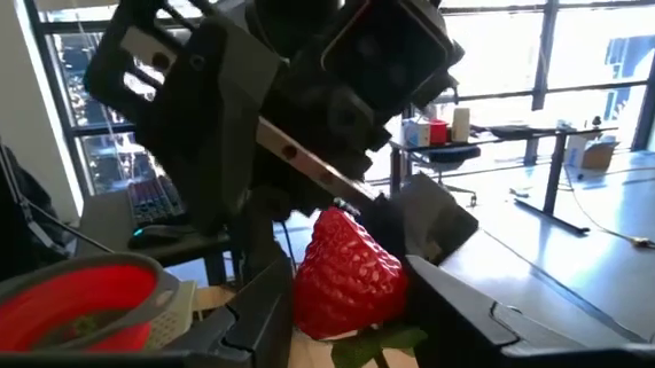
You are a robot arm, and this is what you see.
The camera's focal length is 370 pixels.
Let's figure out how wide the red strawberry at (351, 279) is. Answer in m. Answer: 0.027
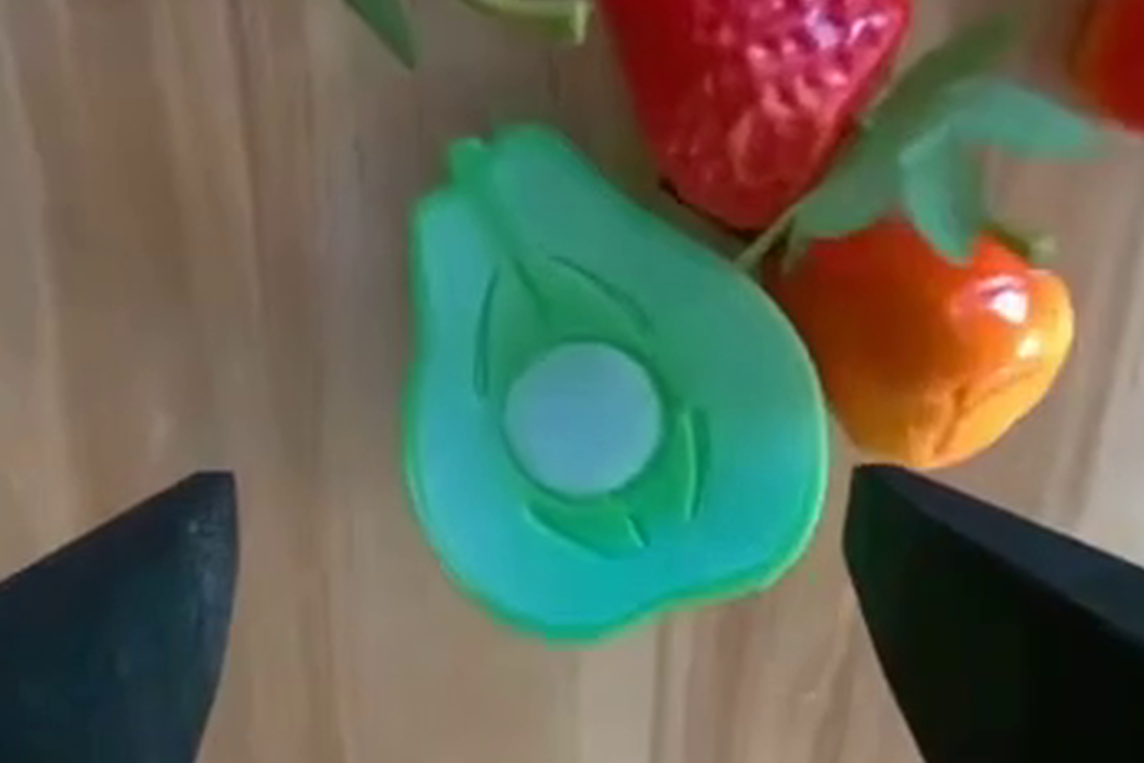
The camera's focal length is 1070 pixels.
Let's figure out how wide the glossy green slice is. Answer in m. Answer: 0.045
